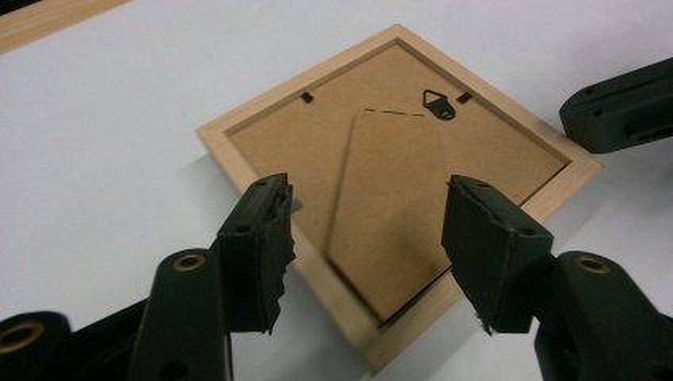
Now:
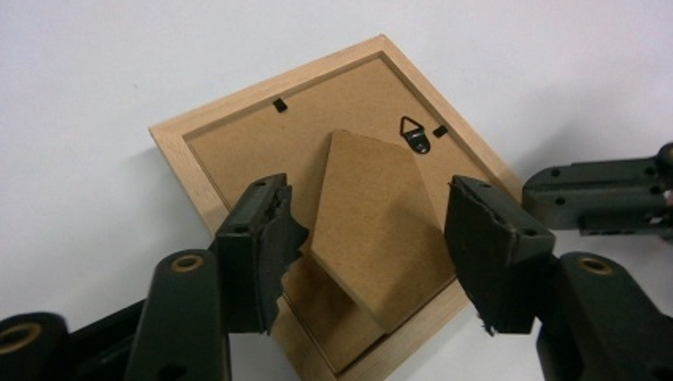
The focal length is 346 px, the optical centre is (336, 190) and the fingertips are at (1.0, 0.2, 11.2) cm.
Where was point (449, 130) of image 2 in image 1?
[474, 95]
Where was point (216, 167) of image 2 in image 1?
[254, 154]
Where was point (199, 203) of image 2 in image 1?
[240, 184]
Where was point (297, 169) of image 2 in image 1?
[326, 148]
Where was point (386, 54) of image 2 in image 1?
[402, 39]
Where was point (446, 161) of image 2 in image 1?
[473, 123]
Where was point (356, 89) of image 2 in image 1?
[376, 74]
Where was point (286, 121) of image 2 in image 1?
[313, 109]
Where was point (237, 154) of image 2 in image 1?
[272, 142]
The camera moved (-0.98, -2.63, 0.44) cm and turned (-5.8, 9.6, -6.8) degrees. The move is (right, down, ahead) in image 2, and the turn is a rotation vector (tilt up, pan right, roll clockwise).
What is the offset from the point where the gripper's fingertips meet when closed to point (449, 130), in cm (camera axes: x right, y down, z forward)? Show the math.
Same point in image 1: (474, 95)
Lens distortion: small
With the camera's turn undone = (474, 95) rotated by (5.8, -9.6, 6.8) degrees = (425, 76)
Parallax in y = 76 - 130 = -54 px
Pixels from centre = 76 - 190 = -114 px
Depth = (focal length * move down - pixels from centre * move ahead) / parallax = (346 * (-2.63) - (-114) * 0.44) / (-54) = (-909.98 - (-50.16)) / (-54) = -859.82 / (-54) = 15.9 cm
Right of the camera = (x - centre x) * depth / focal length = (449 - 336) * 15.9 / 346 = 5.2 cm
Down from the camera = (y - centre y) * depth / focal length = (130 - 190) * 15.9 / 346 = -2.8 cm
From the fingertips = (right, down, depth) - fingertips = (5.2, -2.8, 15.9) - (1.0, 0.2, 11.2) = (4.2, -3.0, 4.7) cm
Between the fingers? no
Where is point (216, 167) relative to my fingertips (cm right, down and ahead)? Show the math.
Same point in image 1: (254, 154)
Lens distortion: small
With the camera's turn undone = (254, 154) rotated by (5.8, -9.6, 6.8) degrees = (195, 101)
Parallax in y = 101 - 167 = -66 px
Pixels from centre = 101 - 190 = -89 px
Depth = (focal length * move down - pixels from centre * move ahead) / parallax = (346 * (-2.63) - (-89) * 0.44) / (-66) = (-909.98 - (-39.16)) / (-66) = -870.82 / (-66) = 13.2 cm
Right of the camera = (x - centre x) * depth / focal length = (216 - 336) * 13.2 / 346 = -4.6 cm
Down from the camera = (y - centre y) * depth / focal length = (167 - 190) * 13.2 / 346 = -0.9 cm
From the fingertips = (right, down, depth) - fingertips = (-4.6, -0.9, 13.2) - (1.0, 0.2, 11.2) = (-5.6, -1.1, 2.0) cm
Between the fingers? no
